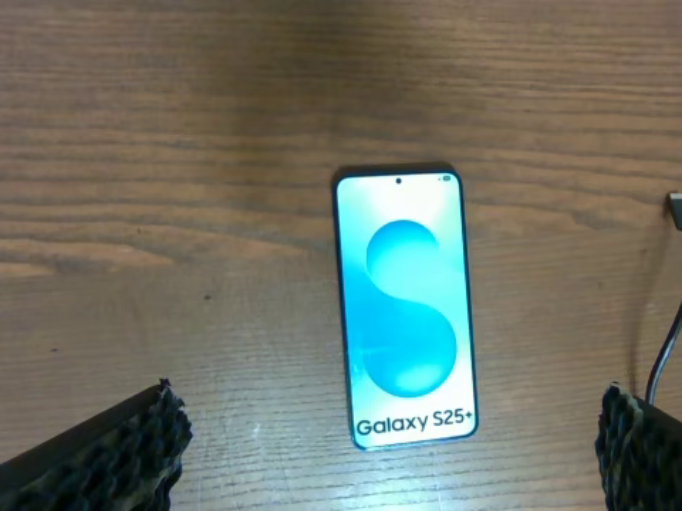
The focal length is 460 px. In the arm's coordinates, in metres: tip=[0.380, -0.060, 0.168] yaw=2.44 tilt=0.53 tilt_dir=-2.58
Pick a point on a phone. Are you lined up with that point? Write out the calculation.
Phone: pixel (398, 200)
Where the gripper would land: (343, 330)
Error right in the picture ≈ 0.030 m
Error up in the picture ≈ 0.074 m
Picture right, in the arm's axes = (cos(yaw), sin(yaw)) = (cos(2.44), sin(2.44)) = (-0.764, 0.645)
Picture up, in the arm's axes = (-sin(yaw), cos(yaw)) = (-0.645, -0.764)
Move = error right · picture right + error up · picture up = 0.030 · (-0.764, 0.645) + 0.074 · (-0.645, -0.764) = (-0.071, -0.037) m
Goal = tip + move = (0.380, -0.060) + (-0.071, -0.037) = (0.309, -0.097) m
Length of the move = √((-0.071)² + (-0.037)²) = 0.080 m
Lined up (within 0.02 m)? 0.080 ≥ 0.02, so no
